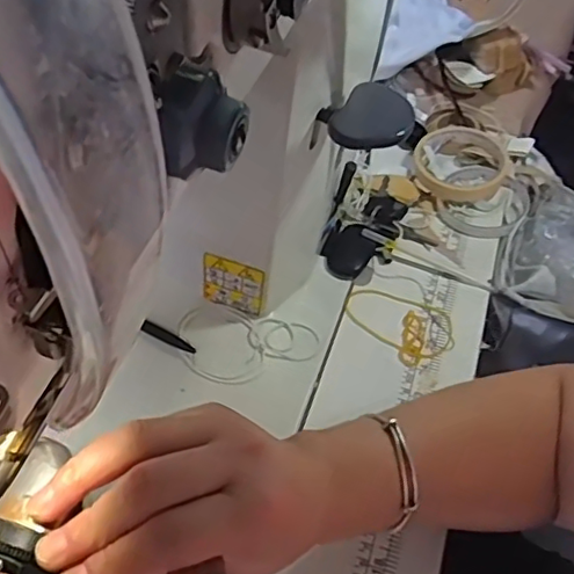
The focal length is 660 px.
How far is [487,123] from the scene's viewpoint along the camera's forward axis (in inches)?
27.00

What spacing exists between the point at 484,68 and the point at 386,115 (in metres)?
0.372

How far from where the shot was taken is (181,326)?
1.715ft

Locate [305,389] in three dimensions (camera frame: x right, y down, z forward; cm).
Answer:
(1.4, 7.7, 50.3)

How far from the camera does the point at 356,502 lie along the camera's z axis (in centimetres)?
32.1

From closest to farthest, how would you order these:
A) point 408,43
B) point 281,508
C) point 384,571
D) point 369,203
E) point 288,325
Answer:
point 281,508
point 384,571
point 288,325
point 369,203
point 408,43

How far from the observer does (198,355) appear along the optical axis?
19.97 inches

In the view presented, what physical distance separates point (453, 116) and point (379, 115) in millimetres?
310

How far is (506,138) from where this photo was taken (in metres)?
0.666

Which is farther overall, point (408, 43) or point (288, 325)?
point (408, 43)

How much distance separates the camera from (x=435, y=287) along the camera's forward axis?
56.1cm

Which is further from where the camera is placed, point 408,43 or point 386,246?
point 408,43

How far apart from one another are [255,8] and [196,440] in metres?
0.166

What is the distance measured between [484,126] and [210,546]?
0.552 meters

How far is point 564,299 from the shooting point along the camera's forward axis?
0.587 m

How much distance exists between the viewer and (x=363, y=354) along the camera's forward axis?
522mm

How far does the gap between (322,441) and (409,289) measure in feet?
0.820

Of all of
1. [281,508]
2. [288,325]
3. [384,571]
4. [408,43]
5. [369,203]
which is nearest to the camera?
[281,508]

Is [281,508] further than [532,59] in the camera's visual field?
No

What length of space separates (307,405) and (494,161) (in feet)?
1.031

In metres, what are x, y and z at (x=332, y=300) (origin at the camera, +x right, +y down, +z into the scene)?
(0.038, 0.012, 0.555)

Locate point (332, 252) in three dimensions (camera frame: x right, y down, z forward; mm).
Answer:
(40, -31, 580)

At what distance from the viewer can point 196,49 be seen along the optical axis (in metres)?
0.172
